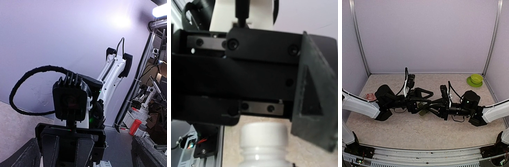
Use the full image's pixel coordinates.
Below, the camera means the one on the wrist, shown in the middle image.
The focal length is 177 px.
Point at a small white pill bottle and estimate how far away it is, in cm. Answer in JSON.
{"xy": [263, 139], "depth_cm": 7.8}
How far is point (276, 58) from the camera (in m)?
0.110
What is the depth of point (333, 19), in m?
0.681
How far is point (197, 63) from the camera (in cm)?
11.5
